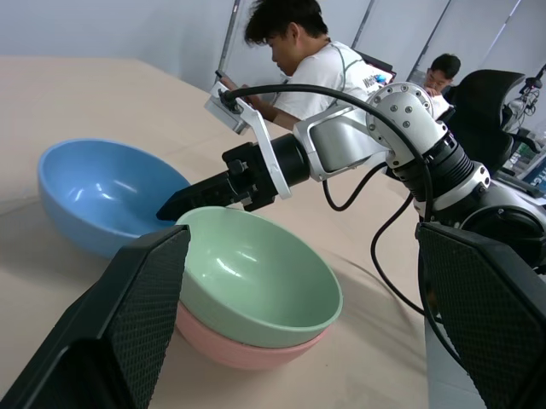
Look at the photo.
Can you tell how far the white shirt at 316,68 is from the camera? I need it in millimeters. About 1023 millimeters from the camera.
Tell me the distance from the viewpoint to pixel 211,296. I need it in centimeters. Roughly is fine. I'd say 19 centimeters.
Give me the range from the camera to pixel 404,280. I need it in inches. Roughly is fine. Depth: 17 inches.
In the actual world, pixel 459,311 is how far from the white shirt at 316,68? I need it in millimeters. They're about 1047 millimeters apart.
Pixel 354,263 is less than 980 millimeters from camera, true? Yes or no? yes
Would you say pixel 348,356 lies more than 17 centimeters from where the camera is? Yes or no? yes
